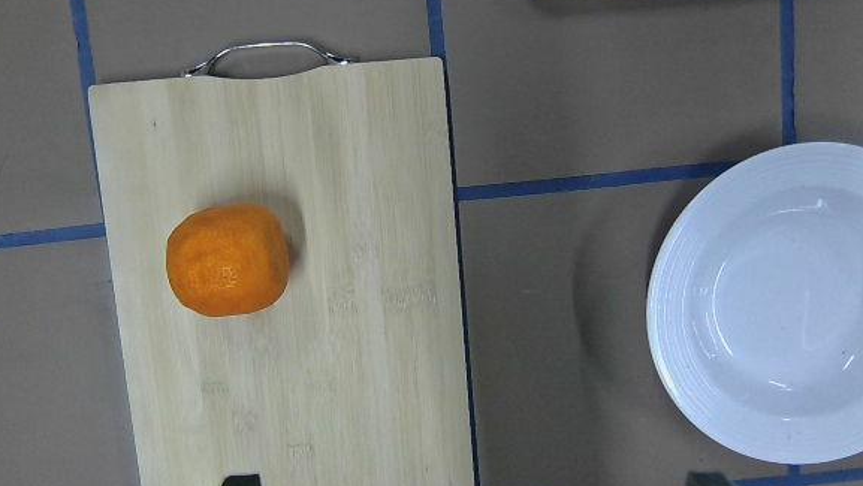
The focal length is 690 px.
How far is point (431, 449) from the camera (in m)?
0.507
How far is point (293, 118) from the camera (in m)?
0.476
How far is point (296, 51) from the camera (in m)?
0.477
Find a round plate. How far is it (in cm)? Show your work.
Position in the image: (766, 308)
Edge pixels: (768, 151), (768, 459)
Size in pixels = 459 - 151 = 308 px
Real size ~ 21.7 cm
Distance = focal length * real size / size in pixels = 690 * 21.7 / 308 = 48.6 cm
